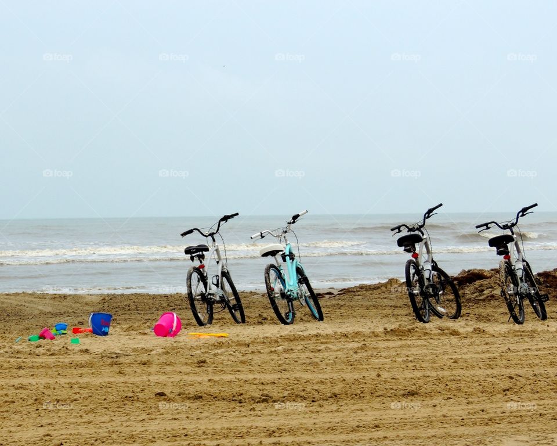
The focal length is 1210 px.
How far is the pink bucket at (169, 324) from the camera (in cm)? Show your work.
Endpoints: (153, 327), (181, 327)
Actual size ~ 31.6 cm
Size in pixels = 181 - 153 = 28 px
Depth = focal length * actual size / size in pixels = 1210 * 31.6 / 28 = 1365.6 cm
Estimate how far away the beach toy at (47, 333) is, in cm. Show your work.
Endpoints: (38, 335), (54, 335)
Actual size ~ 17.8 cm
Size in pixels = 54 - 38 = 16 px
Depth = focal length * actual size / size in pixels = 1210 * 17.8 / 16 = 1346.1 cm
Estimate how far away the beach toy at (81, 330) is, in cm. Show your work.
Endpoints: (71, 330), (92, 330)
Actual size ~ 24.6 cm
Size in pixels = 92 - 71 = 21 px
Depth = focal length * actual size / size in pixels = 1210 * 24.6 / 21 = 1417.4 cm
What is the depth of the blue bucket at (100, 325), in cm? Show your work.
Endpoints: (101, 312), (101, 336)
Actual size ~ 27.4 cm
Size in pixels = 336 - 312 = 24 px
Depth = focal length * actual size / size in pixels = 1210 * 27.4 / 24 = 1381.4 cm
